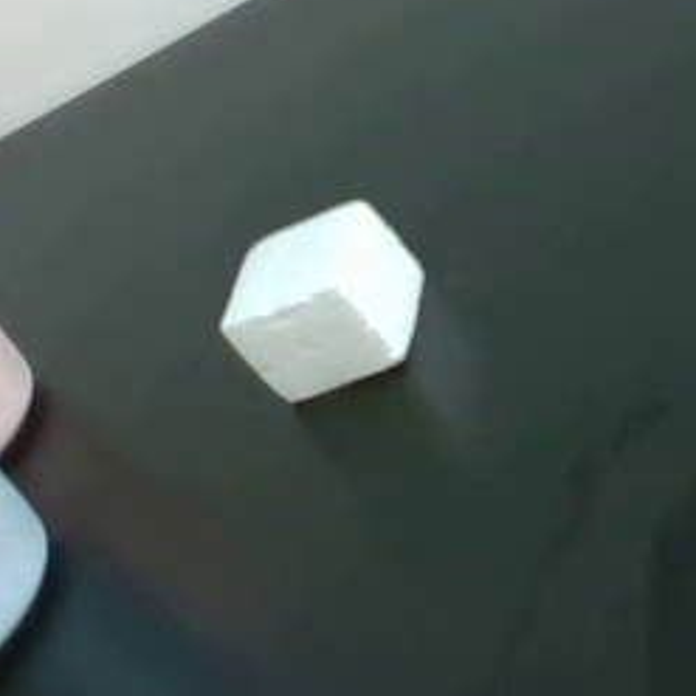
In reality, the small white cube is 5 centimeters wide.
